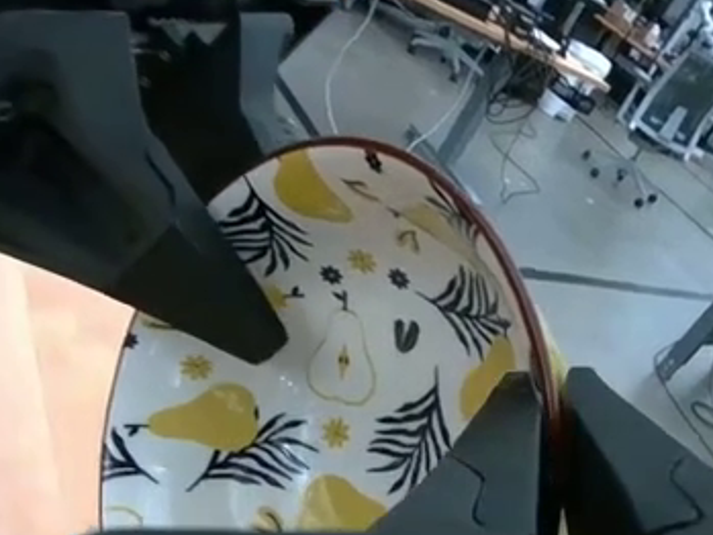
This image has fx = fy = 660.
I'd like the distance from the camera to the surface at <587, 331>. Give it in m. 2.61 metres
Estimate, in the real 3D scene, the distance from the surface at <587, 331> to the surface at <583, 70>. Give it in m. 1.20 metres
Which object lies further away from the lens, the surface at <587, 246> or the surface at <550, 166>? the surface at <550, 166>
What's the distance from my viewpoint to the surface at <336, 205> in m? 0.14 metres
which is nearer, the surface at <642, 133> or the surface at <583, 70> the surface at <583, 70>
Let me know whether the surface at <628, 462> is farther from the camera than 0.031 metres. yes
